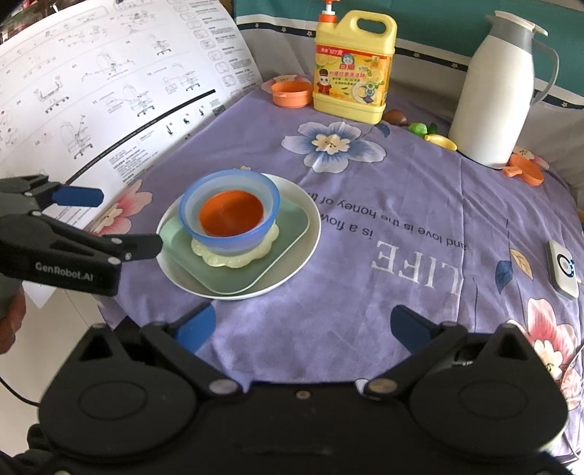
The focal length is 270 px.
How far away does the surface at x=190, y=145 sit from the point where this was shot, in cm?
44.8 centimeters
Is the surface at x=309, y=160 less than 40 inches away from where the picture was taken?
Yep
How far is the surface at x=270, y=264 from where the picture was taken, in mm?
261 millimeters
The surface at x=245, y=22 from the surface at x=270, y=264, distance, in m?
0.764 meters
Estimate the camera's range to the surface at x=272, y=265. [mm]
263 millimeters
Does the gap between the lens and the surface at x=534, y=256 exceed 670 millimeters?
Nope
